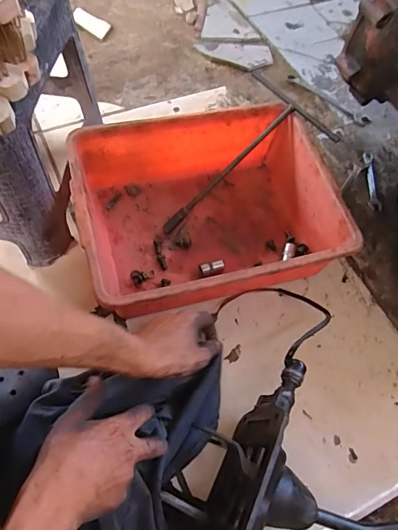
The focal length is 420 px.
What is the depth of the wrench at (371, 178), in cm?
79.2
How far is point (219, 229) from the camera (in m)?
0.603
